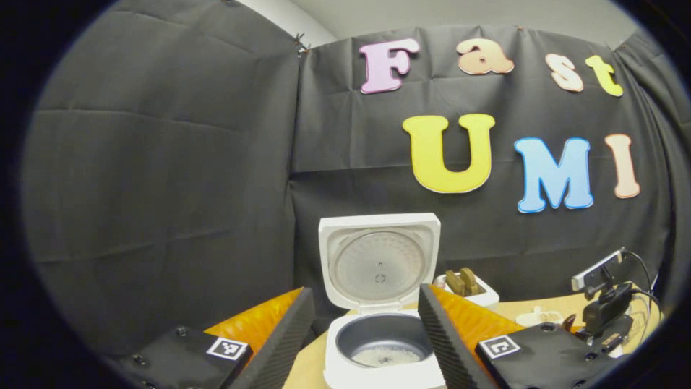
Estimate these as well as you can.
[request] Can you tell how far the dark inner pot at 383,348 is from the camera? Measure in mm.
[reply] approx. 451mm
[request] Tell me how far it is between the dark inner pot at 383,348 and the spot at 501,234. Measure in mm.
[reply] approx. 624mm
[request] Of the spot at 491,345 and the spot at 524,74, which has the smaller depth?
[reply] the spot at 491,345
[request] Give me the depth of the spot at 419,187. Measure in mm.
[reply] approx. 857mm
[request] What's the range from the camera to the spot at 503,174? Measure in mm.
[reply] approx. 713mm
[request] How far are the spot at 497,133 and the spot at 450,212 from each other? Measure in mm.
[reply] approx. 402mm
